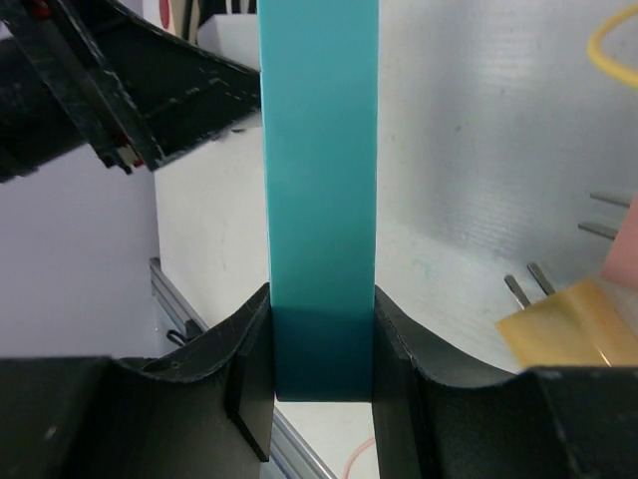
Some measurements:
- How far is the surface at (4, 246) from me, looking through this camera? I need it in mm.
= 573
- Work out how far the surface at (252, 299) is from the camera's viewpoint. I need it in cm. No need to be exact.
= 12
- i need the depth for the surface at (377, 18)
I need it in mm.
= 98
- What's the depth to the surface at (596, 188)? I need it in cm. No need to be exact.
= 16
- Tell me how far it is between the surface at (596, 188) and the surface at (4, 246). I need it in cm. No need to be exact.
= 72
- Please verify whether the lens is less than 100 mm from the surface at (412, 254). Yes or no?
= no
